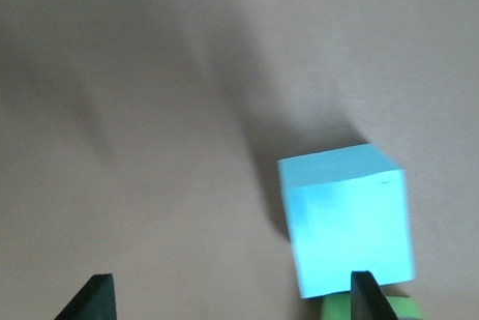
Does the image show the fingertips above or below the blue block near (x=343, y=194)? Below.
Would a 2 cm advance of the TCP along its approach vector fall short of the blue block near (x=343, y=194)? Yep.
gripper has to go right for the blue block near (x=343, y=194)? Yep.
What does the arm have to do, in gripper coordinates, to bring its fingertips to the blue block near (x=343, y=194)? Right 5.1 cm, up 2.6 cm, forward 3.1 cm.
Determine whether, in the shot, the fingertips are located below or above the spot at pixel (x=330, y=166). Below.
